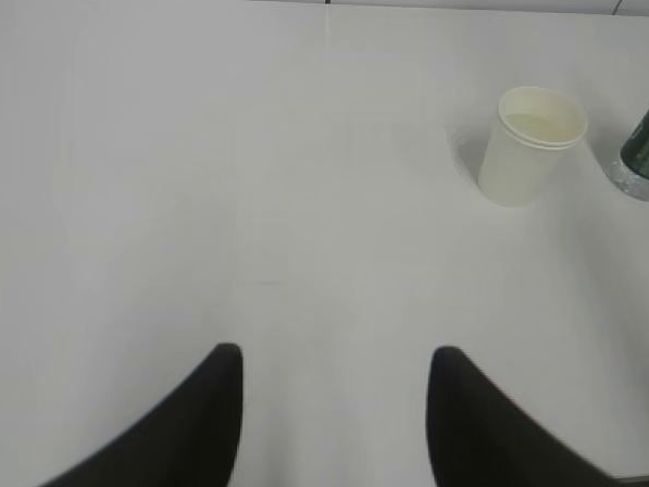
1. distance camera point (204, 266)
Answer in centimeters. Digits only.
40.5
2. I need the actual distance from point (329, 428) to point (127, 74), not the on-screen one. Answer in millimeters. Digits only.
401
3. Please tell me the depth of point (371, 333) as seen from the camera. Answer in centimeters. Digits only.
38.3
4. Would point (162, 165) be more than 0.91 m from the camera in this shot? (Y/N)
N
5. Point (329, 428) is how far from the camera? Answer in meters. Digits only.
0.340
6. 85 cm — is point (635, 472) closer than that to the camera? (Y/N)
Y
